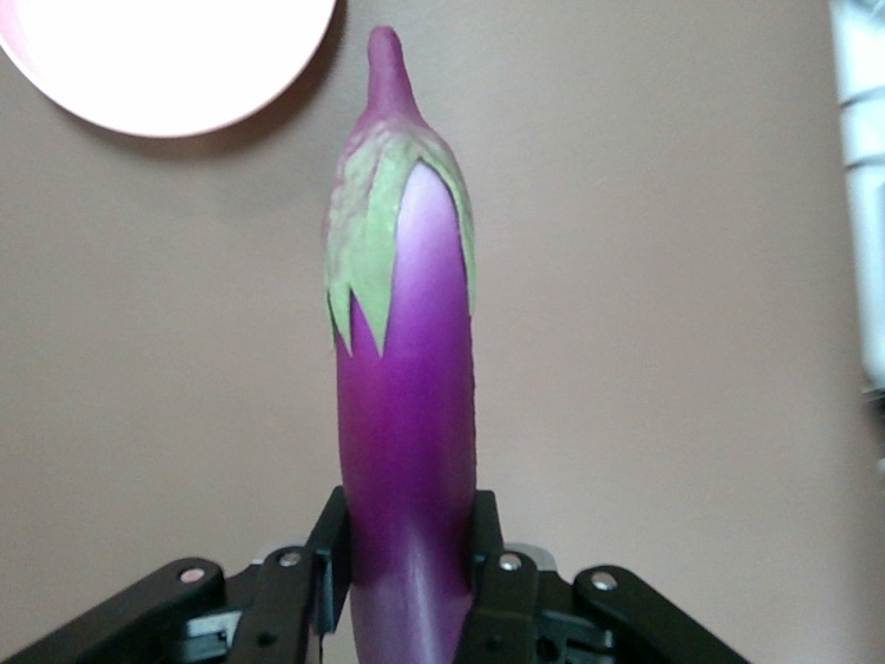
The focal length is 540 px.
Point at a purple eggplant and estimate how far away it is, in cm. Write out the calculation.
Position in the image: (397, 224)
Opposite edges: (337, 346), (471, 345)
Span in pixels = √((471 - 337)² + (346 - 345)²) = 134 px
Physical span ≈ 3.3 cm
Depth = focal length × physical span / span in pixels = 540 × 3.3 / 134 = 13.3 cm
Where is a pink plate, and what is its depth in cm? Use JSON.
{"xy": [145, 68], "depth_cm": 30.7}
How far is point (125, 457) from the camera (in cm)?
32.4
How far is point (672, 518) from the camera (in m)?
0.338
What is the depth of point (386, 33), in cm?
14.5
